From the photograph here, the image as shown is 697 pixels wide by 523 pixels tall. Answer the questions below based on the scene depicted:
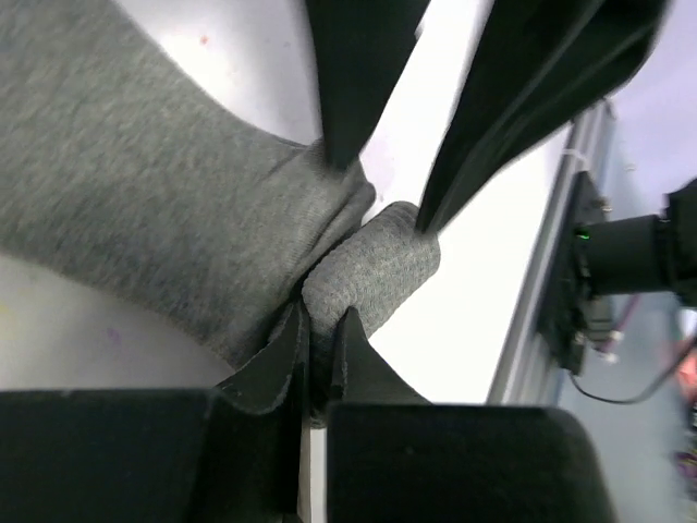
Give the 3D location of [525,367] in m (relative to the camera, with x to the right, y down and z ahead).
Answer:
(0.124, 0.072, 0.294)

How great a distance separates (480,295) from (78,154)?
0.736 feet

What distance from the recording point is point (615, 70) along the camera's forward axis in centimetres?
11.2

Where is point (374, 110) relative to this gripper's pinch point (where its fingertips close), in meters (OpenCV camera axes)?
(0.015, -0.072, 0.000)

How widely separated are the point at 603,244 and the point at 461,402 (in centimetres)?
20.1

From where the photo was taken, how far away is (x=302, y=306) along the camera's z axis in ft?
0.467

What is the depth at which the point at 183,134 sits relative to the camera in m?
0.145

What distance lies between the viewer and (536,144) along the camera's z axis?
0.129 meters

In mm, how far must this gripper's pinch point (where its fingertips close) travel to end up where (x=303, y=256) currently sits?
26

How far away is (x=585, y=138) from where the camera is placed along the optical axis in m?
0.463

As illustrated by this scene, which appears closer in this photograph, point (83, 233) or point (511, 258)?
point (83, 233)

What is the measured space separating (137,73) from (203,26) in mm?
35

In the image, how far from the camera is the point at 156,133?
0.138m

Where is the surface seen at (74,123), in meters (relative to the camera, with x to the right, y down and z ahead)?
(-0.079, -0.041, 0.122)

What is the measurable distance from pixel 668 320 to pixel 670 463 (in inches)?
8.19

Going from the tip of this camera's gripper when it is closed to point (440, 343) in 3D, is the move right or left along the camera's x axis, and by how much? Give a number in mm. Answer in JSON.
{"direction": "right", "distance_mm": 57}

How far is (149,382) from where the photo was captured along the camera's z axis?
0.127 m

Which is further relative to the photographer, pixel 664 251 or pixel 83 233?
pixel 664 251

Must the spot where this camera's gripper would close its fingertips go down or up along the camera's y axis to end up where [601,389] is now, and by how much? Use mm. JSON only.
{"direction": "down", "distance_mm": 99}

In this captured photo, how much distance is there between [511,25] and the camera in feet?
0.260

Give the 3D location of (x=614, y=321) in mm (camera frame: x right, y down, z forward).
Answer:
(268, 58, 423)

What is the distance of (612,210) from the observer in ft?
1.631

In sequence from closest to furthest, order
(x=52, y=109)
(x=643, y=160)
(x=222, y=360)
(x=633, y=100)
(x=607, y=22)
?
(x=607, y=22) → (x=52, y=109) → (x=222, y=360) → (x=633, y=100) → (x=643, y=160)

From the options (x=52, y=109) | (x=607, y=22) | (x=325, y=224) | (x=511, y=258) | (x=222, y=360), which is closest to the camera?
(x=607, y=22)

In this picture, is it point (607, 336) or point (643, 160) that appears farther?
point (643, 160)

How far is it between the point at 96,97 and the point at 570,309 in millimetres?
340

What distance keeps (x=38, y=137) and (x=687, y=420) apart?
0.822 m
